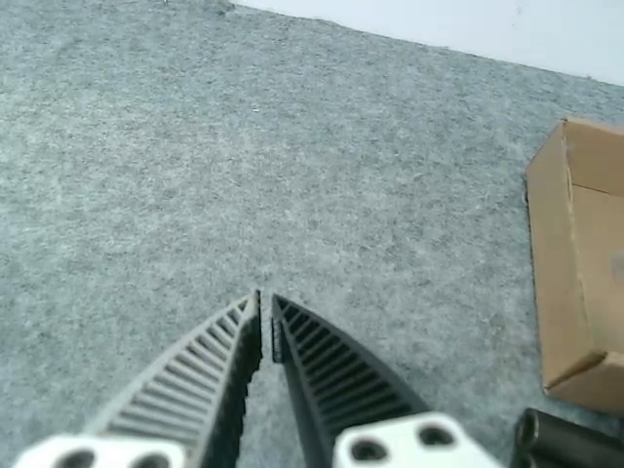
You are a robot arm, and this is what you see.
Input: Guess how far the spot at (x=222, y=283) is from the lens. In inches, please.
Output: roughly 9.5 inches
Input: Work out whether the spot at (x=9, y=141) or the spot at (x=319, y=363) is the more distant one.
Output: the spot at (x=9, y=141)
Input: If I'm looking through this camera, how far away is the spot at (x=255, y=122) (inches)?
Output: roughly 12.5 inches
